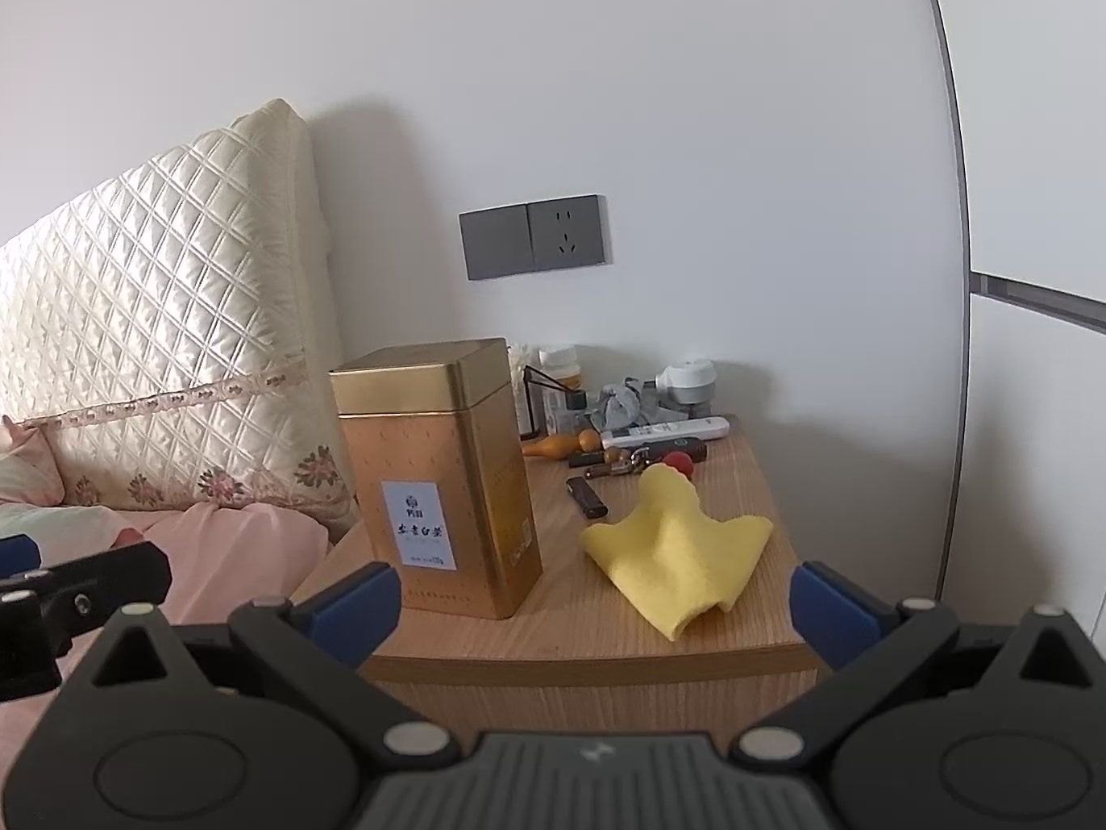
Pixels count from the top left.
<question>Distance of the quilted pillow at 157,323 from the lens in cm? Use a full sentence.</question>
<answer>The quilted pillow at 157,323 has a depth from the camera of 61.9 centimetres.</answer>
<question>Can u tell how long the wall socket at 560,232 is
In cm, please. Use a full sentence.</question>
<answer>Measured end to end, the wall socket at 560,232 is approximately 16.7 centimetres.</answer>
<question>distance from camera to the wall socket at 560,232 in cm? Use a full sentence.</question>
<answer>The wall socket at 560,232 has a depth from the camera of 69.1 centimetres.</answer>
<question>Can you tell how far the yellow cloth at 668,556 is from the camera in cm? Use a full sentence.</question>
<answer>The distance from the camera to the yellow cloth at 668,556 is 39.2 centimetres.</answer>
